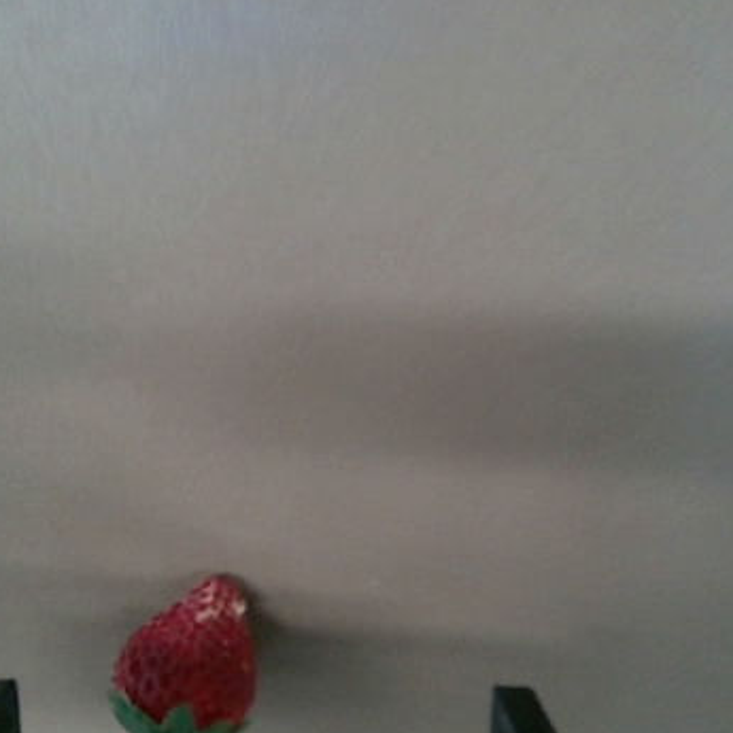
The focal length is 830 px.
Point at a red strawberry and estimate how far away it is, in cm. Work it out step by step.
Position in the image: (181, 693)
Endpoints: (126, 727), (252, 635)
Span in pixels = sqrt((252 - 126)^2 + (727 - 635)^2) = 156 px
Physical span: about 3.3 cm
Depth = focal length * physical span / span in pixels = 830 * 3.3 / 156 = 17.6 cm
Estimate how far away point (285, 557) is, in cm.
19.3
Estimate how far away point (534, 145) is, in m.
0.166
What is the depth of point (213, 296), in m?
0.179
